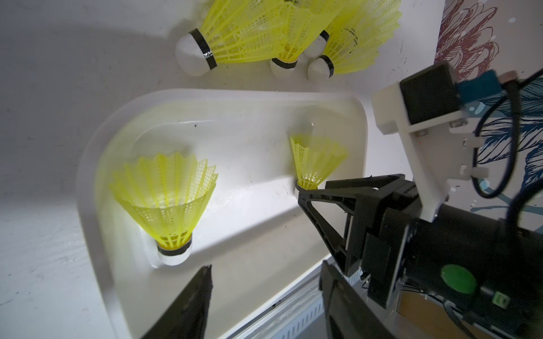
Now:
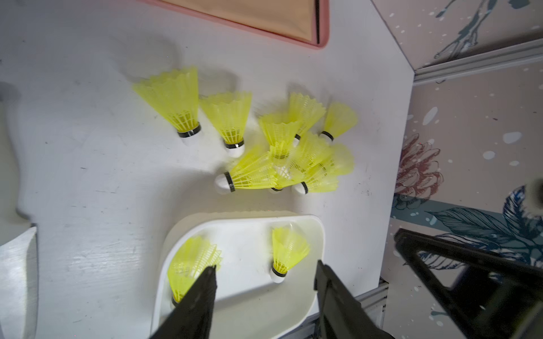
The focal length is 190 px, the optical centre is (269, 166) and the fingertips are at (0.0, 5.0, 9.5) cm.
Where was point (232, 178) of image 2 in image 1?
[207, 41]
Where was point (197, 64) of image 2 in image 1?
out of view
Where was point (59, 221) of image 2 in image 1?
out of view
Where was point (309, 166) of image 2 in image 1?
[332, 26]
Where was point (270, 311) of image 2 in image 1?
[302, 237]
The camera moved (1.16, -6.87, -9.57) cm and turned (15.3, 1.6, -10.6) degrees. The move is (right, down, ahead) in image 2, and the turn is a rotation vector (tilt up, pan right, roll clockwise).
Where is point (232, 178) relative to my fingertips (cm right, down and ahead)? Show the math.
Match in image 1: (207, 41)
Lens distortion: small
With the camera's turn undone = (207, 41) rotated by (-15.3, -1.6, 10.6) degrees = (226, 95)
Parallax in y = 95 − 178 = -83 px
Pixels from centre = 95 − 166 = -71 px
Depth = (focal length × move down − pixels from centre × move ahead) / parallax = (190 × (-6.87) − (-71) × (-9.57)) / (-83) = (-1305.3 − 679.47) / (-83) = -1984.77 / (-83) = 23.9 cm
Right of the camera = (x − centre x) × depth / focal length = (232 − 269) × 23.9 / 190 = -4.7 cm
Down from the camera = (y − centre y) × depth / focal length = (178 − 166) × 23.9 / 190 = 1.5 cm
Offset = (right, down, depth) − fingertips = (-4.7, 1.5, 23.9) − (0.0, 5.0, 9.5) = (-4.7, -3.5, 14.4) cm
Would closing now pinch that exact spot? no
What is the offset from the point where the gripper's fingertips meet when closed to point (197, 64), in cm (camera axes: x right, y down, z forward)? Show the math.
Match in image 1: out of view, so can't triangulate
Depth by eye ≈ 22.8 cm
Right of the camera ≈ -8.6 cm
Down from the camera ≈ -11.4 cm
Offset = (right, down, depth) − fingertips = (-8.6, -11.4, 22.8) − (0.0, 5.0, 9.5) = (-8.6, -16.4, 13.3) cm
Would closing now pinch that exact spot? no
